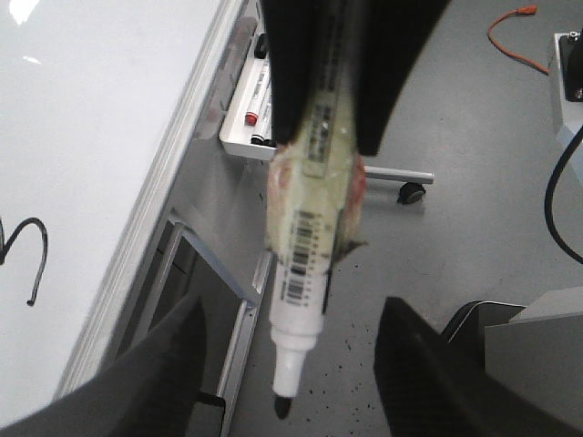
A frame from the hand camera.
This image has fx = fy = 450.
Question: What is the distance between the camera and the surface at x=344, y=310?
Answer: It's about 42.0 inches away.

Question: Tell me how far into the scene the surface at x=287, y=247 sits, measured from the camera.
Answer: About 4.4 inches.

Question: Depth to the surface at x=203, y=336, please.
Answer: Looks like 4.3 inches.

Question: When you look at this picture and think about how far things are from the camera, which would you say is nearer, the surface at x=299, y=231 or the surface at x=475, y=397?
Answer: The closer one is the surface at x=475, y=397.

